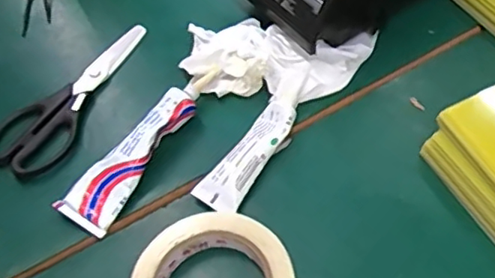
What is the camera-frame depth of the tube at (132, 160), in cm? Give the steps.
Edges: (65, 218), (218, 67)
Real size parallel to the image plane ≈ 18.4 cm
Size in the image = √((218 − 65)² + (218 − 67)²) = 215 px
Focal length ≈ 570 px
Depth = focal length × real size / size in the image = 570 × 18.4 / 215 = 48.8 cm
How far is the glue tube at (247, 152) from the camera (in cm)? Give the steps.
Edges: (295, 108), (208, 208)
Real size parallel to the image plane ≈ 11.1 cm
Size in the image = √((295 − 208)² + (208 − 108)²) = 133 px
Depth = focal length × real size / size in the image = 570 × 11.1 / 133 = 47.6 cm
